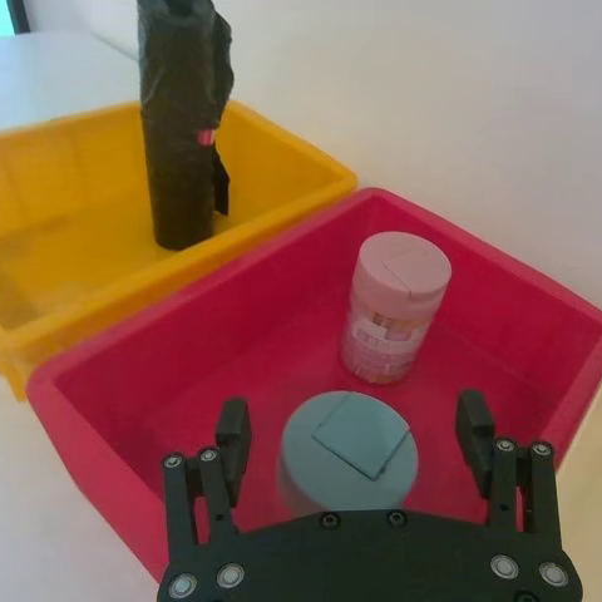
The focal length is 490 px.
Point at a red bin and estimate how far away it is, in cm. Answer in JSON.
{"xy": [119, 420], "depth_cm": 24.1}
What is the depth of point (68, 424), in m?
0.181
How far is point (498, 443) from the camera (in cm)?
14.7
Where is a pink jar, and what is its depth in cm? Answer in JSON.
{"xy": [393, 307], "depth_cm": 24.9}
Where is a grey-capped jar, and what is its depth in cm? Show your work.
Pixel: (344, 455)
Opposite edges: (281, 455), (417, 446)
Span in pixels = sqrt((417 - 281)**2 + (455 - 446)**2) = 136 px
Real span ~ 4.9 cm
Distance from the camera = focal length * real span / span in pixels = 490 * 4.9 / 136 = 17.7 cm
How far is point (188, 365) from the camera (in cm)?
26.1
